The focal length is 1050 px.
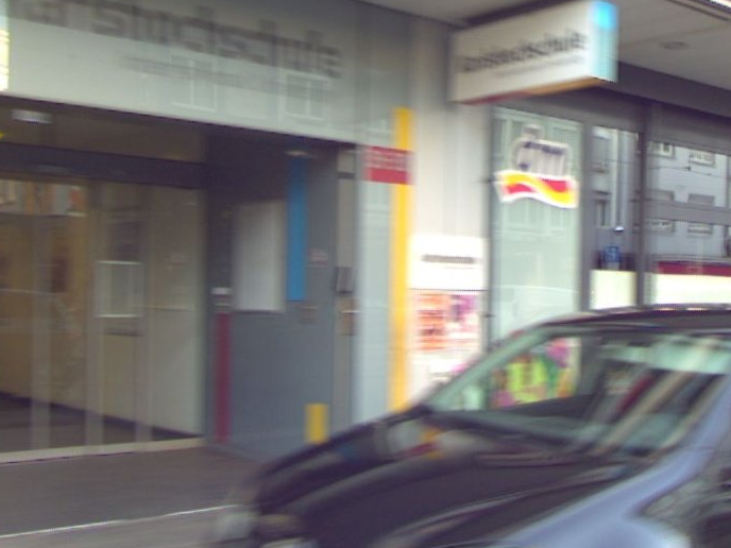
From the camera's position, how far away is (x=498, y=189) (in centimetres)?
835

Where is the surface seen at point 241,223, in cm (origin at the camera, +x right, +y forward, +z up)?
(-102, 874, 40)

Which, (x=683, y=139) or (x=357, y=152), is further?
(x=683, y=139)

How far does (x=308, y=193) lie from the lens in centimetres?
806

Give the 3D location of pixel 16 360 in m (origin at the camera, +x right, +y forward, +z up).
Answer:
(-4.19, 12.72, -1.00)

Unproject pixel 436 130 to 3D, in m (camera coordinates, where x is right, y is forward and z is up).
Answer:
(0.54, 8.12, 1.06)

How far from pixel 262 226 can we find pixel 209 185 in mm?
955

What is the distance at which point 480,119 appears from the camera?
27.6 feet

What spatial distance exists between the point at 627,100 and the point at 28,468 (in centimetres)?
594

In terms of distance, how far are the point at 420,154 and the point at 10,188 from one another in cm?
680

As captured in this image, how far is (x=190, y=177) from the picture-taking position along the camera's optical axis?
9166 millimetres

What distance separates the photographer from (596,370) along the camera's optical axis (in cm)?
532

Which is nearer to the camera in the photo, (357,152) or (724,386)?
(724,386)

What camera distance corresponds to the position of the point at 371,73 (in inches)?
302

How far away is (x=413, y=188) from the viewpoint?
792 centimetres

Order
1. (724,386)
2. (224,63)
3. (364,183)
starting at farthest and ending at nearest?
(364,183) > (224,63) > (724,386)

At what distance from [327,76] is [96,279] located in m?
2.70

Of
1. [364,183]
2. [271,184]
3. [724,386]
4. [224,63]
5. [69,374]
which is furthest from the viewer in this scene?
[69,374]

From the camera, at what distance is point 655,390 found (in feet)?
17.4

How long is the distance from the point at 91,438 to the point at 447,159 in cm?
396

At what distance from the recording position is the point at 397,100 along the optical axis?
25.7ft

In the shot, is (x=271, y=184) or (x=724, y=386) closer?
(x=724, y=386)

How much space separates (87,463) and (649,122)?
18.9 feet
